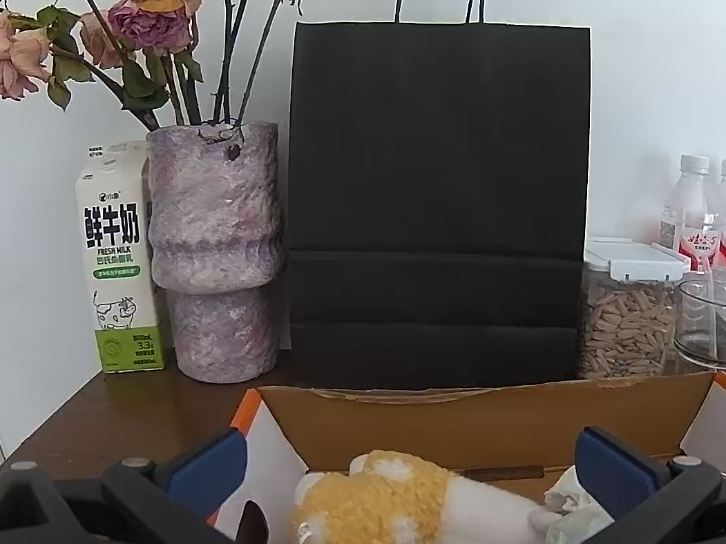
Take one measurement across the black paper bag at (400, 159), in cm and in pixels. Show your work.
True size ≈ 25.1 cm
Edges: (289, 157), (587, 165)
Size in the image = √((587 - 289)² + (165 - 157)²) = 298 px
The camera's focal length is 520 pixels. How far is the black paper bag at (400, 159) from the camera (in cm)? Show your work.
Depth = focal length · true size / size in the image = 520 · 25.1 / 298 = 43.8 cm
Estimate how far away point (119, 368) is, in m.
0.478
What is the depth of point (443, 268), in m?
0.439
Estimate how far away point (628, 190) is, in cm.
53.1
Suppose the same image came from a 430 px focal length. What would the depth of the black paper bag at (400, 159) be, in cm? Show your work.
Depth = focal length · true size / size in the image = 430 · 25.1 / 298 = 36.2 cm
